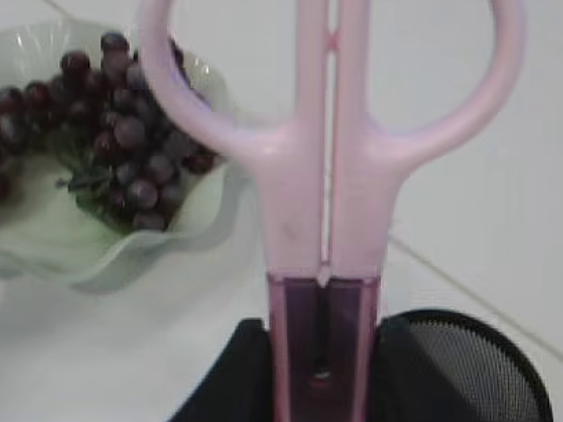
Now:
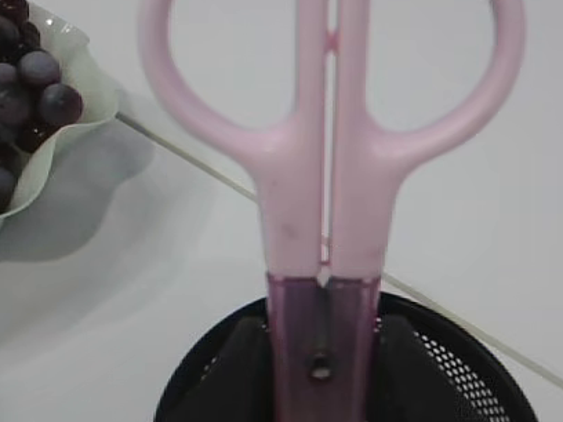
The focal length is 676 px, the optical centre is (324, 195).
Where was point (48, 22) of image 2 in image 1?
[196, 64]
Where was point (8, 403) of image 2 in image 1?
[200, 352]
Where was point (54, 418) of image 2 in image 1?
hidden
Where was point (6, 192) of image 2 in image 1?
[178, 203]
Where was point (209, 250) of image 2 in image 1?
hidden
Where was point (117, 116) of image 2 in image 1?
hidden
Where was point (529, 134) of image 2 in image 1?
[548, 149]
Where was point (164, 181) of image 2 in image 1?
hidden
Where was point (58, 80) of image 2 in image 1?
hidden
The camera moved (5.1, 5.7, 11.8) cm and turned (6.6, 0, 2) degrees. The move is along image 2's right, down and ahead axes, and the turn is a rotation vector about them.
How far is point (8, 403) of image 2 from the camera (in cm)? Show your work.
Match in image 1: (200, 352)
Lens distortion: small
With the camera's turn undone = (200, 352) rotated by (-6.6, 0, -2) degrees = (203, 441)
Disparity in x = 203 - 8 = 195 px
Pixels from centre = 203 - 324 = -121 px
Depth = (focal length × move right - pixels from centre × move ahead) / disparity = (676 × 5.1 - (-121) × 11.8) / 195 = (3447.6 - (-1427.8)) / 195 = 4875.4 / 195 = 25.0 cm
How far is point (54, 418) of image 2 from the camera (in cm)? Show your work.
Match in image 1: hidden, so can't triangulate
Depth ≈ 25.0 cm
